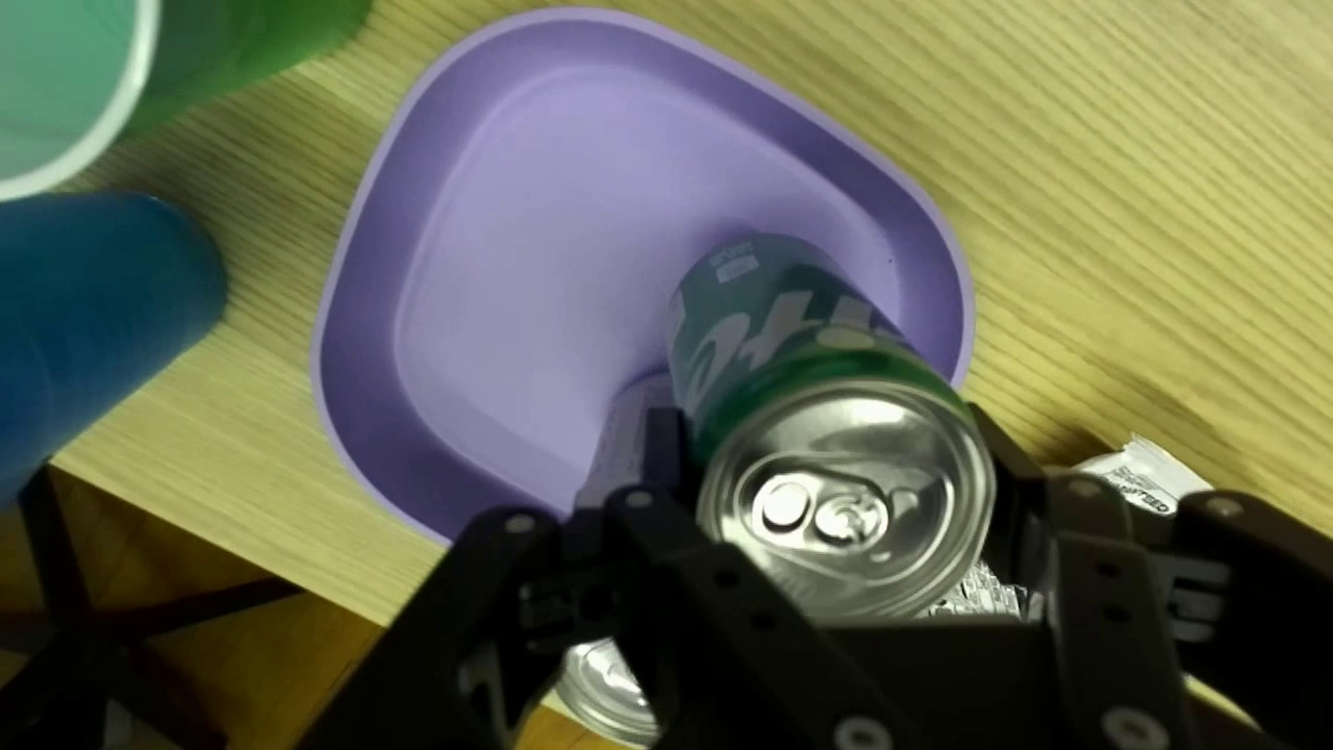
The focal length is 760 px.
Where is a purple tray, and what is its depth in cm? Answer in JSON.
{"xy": [589, 149], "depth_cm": 23.4}
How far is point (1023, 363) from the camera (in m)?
0.256
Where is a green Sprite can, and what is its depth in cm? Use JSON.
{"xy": [835, 439], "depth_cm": 13.5}
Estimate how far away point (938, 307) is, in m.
0.230
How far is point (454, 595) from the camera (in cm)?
9.9
